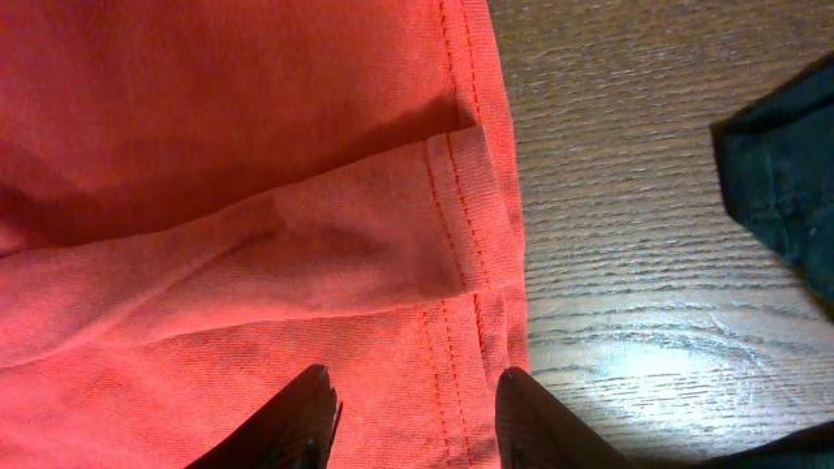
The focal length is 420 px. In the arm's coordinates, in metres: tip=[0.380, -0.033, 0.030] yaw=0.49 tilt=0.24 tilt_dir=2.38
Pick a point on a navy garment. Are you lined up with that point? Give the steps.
Navy garment: pixel (774, 141)
Spot straight below the gripper: (422, 321)
Offset right in the picture: about 0.090 m
Offset up in the picture: about 0.055 m
Picture right, in the arm's axes = (cos(yaw), sin(yaw)) = (cos(0.49), sin(0.49)) = (0.882, 0.471)
Picture up, in the arm's axes = (-sin(yaw), cos(yaw)) = (-0.471, 0.882)
Move = offset right * picture right + offset up * picture up = 0.090 * (0.882, 0.471) + 0.055 * (-0.471, 0.882) = (0.053, 0.091) m
Goal = tip + move = (0.380, -0.033) + (0.053, 0.091) = (0.433, 0.058) m
Length of the move = sqrt(0.053^2 + 0.091^2) = 0.105 m
Lined up (within 0.02 m)? 0.105 >= 0.02, so no
